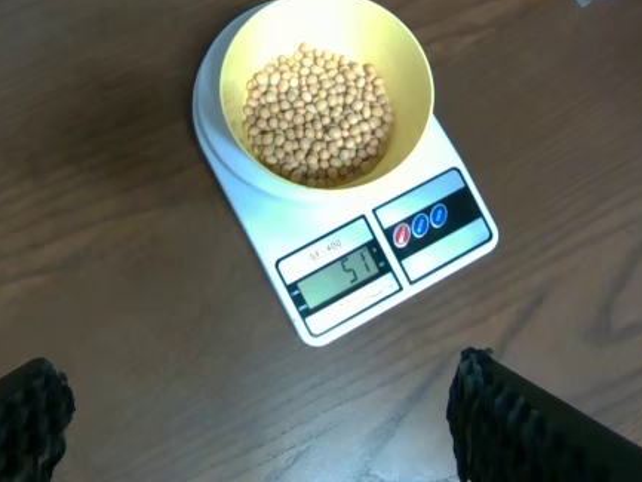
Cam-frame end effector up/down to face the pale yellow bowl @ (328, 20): up
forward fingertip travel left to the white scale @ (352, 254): 20.1 cm
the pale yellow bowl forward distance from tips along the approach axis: 24.4 cm
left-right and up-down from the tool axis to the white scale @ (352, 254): 5.9 cm right, 8.8 cm down
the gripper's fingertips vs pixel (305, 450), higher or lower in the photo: higher
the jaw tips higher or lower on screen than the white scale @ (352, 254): lower
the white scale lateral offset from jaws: 5.9 cm right
